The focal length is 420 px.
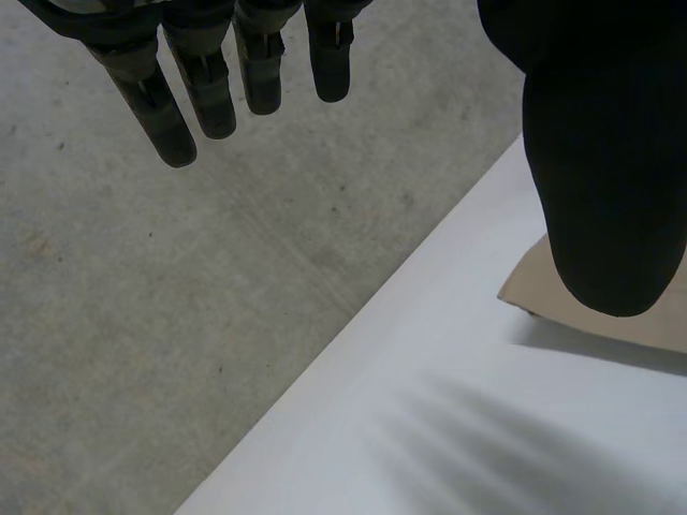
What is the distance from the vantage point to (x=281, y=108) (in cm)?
68.7

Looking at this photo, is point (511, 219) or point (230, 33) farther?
point (230, 33)

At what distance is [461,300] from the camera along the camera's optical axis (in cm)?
46.3

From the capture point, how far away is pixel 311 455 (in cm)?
43.9

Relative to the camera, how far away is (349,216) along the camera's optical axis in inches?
28.26

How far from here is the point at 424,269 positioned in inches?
24.66

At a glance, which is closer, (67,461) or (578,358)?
(578,358)

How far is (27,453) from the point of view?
1.871 feet

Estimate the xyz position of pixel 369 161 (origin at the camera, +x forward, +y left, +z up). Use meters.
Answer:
(0.732, -0.044, 0.173)

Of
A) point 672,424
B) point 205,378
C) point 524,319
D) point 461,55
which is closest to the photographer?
point 672,424

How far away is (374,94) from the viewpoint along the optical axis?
737 mm

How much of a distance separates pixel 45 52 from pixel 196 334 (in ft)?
1.491

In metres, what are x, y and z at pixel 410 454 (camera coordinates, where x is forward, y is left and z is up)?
(0.327, -0.051, -0.151)

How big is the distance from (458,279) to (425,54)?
48.0cm

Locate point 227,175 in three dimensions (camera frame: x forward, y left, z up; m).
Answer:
(0.660, 0.184, 0.135)

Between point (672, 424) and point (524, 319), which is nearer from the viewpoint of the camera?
point (672, 424)

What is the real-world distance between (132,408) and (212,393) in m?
0.112

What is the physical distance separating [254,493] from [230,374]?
215 mm

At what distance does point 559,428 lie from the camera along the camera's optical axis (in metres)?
0.250

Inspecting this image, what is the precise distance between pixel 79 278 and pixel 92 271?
1.9 cm

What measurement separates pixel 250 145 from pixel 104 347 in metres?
0.372

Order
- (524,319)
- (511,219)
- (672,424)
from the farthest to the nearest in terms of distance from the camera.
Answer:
(511,219) > (524,319) > (672,424)

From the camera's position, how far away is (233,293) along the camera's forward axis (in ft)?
2.157
